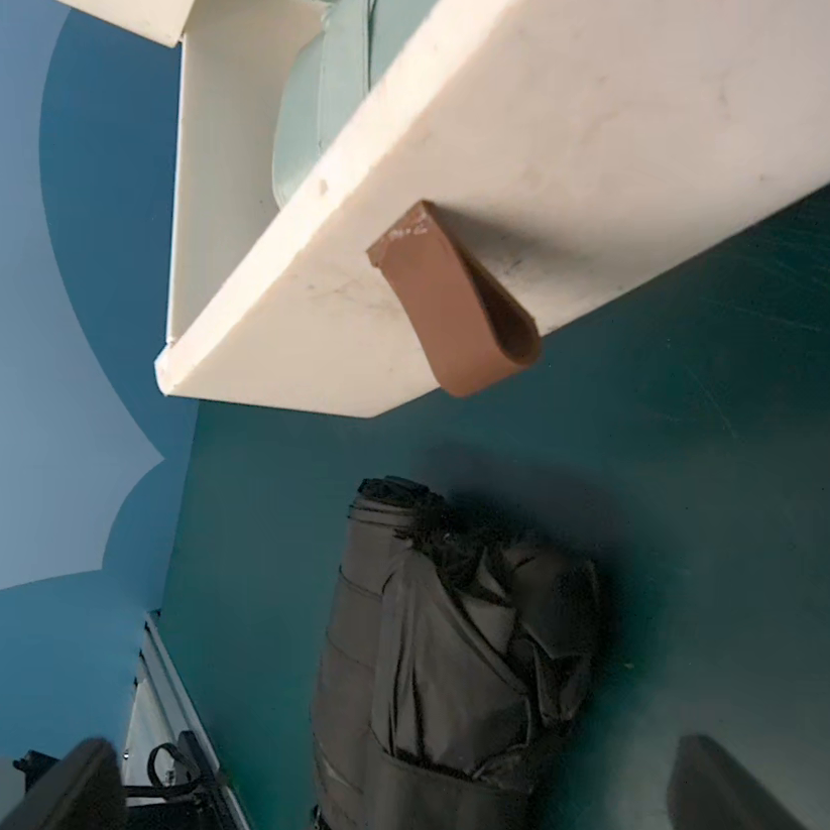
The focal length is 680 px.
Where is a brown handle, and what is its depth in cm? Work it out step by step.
Location: (473, 326)
Opposite edges: (407, 212), (502, 379)
Span in pixels = √((502 − 407)² + (379 − 212)²) = 192 px
Actual span ≈ 3.7 cm
Distance from the camera = focal length × actual span / span in pixels = 680 × 3.7 / 192 = 13.1 cm
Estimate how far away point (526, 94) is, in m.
0.111
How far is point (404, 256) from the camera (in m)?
0.133
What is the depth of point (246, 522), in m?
0.552
